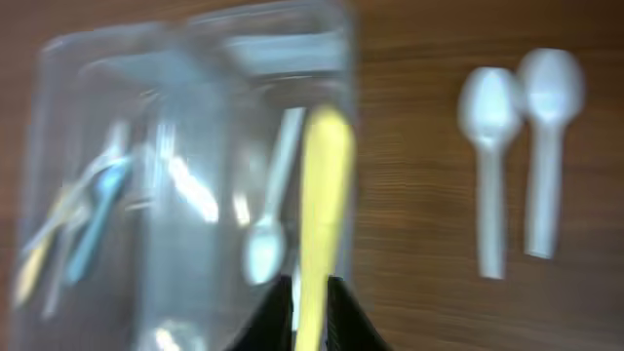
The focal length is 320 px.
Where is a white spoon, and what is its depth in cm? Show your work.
Location: (549, 72)
Endpoints: (550, 48), (556, 221)
Size in the image = √((556 − 550)² + (221 − 48)²) = 173 px
Physical size ≈ 14.0 cm
Depth = focal length × physical size ÷ size in the image = 320 × 14.0 ÷ 173 = 25.9 cm
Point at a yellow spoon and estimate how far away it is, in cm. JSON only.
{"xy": [29, 273], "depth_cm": 37.7}
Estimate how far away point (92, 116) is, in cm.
37.9
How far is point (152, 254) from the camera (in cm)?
33.5
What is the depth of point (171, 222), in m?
0.333
